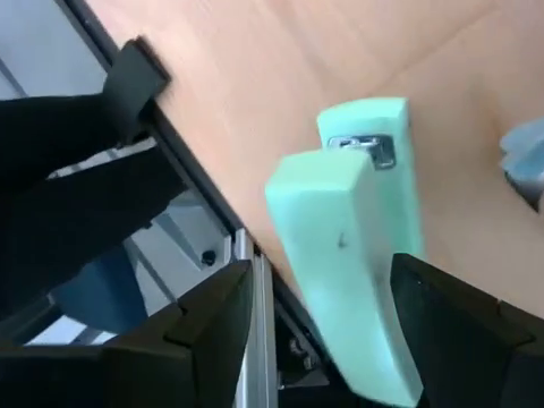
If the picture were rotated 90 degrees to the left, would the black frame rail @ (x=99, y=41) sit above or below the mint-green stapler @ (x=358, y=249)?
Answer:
below
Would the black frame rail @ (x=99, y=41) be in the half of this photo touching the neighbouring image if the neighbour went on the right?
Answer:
no
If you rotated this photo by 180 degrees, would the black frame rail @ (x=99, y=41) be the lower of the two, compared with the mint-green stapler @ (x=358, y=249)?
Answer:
yes
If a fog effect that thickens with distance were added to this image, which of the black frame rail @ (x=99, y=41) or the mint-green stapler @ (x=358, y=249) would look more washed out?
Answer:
the black frame rail
